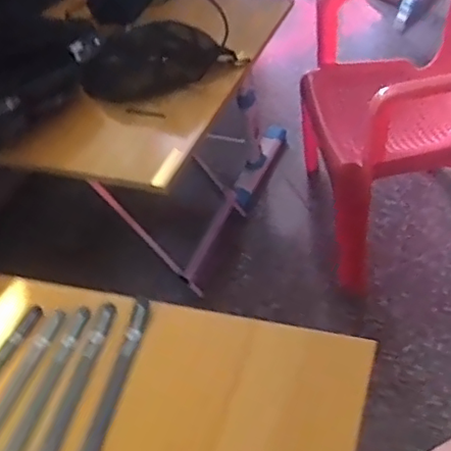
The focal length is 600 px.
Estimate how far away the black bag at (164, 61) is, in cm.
101.3
